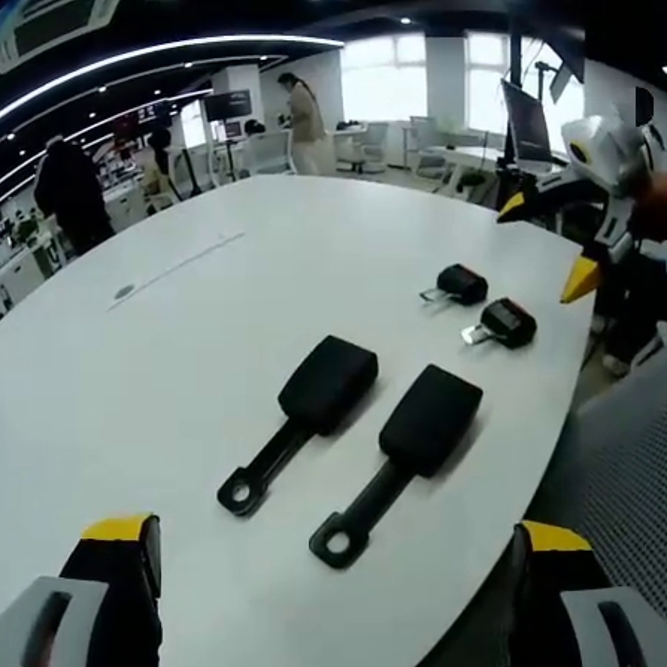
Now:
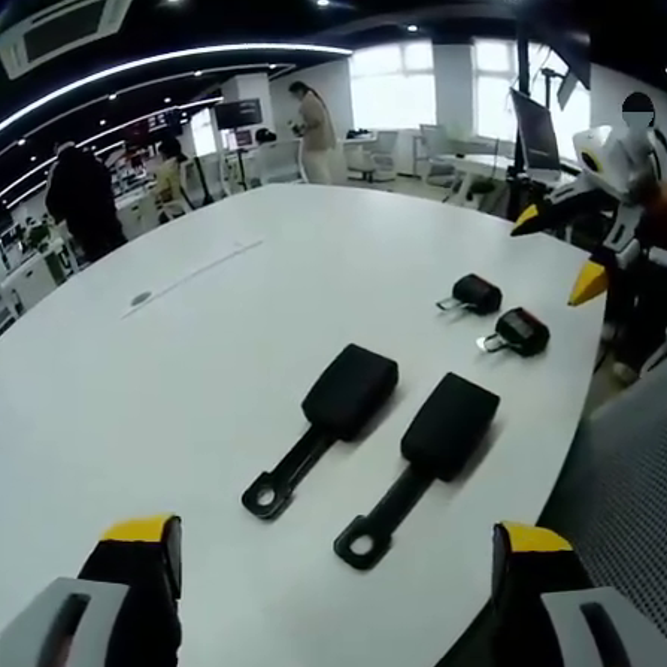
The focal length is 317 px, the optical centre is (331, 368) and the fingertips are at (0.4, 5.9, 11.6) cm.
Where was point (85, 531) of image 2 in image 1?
[70, 529]
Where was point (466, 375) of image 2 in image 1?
[448, 367]
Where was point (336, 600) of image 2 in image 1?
[314, 598]
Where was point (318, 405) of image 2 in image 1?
[295, 398]
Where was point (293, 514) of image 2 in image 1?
[268, 510]
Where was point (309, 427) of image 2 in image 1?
[286, 421]
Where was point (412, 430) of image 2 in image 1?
[391, 424]
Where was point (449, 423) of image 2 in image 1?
[430, 417]
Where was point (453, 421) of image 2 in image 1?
[434, 415]
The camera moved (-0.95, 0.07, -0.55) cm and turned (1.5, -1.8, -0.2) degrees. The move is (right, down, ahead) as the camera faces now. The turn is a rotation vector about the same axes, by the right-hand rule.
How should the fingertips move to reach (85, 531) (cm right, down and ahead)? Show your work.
Match in image 1: (70, 529)
Lens distortion: too large to triangulate
Depth: about 18.0 cm
Right of the camera: about -20.8 cm
Down from the camera: about 13.8 cm
From the fingertips = (right, down, depth) - fingertips = (-20.8, 13.8, 18.0) - (0.4, 5.9, 11.6) = (-21.2, 7.9, 6.4) cm
If I closed now, would that point be between the fingertips? no
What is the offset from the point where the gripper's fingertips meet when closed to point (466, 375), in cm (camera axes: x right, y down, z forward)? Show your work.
Match in image 1: (448, 367)
Lens distortion: small
Corrected for the turn = (448, 367) rotated by (-1.5, 1.8, 0.2) degrees = (459, 376)
Shift in x = 459 - 466 = -7 px, too small to triangulate
Depth: about 26.8 cm
Right of the camera: about 12.1 cm
Down from the camera: about 0.6 cm
From the fingertips = (right, down, depth) - fingertips = (12.1, 0.6, 26.8) - (0.4, 5.9, 11.6) = (11.7, -5.3, 15.2) cm
If I closed now, would that point be between the fingertips? no
